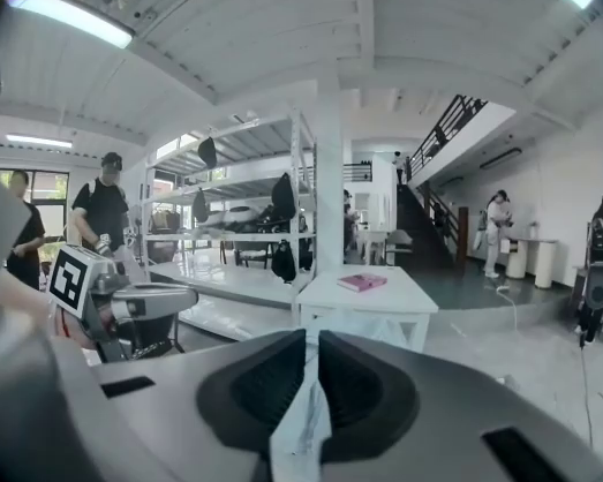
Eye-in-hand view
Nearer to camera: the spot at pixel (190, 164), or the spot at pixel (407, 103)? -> The spot at pixel (190, 164) is closer.
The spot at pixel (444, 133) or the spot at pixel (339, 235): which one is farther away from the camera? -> The spot at pixel (444, 133) is more distant.
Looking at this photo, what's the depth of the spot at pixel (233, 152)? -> 167 cm from the camera.
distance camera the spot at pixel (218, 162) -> 189 cm, roughly.
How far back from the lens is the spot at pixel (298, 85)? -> Depth: 156 cm.
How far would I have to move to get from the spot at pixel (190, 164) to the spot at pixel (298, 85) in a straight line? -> ~153 cm
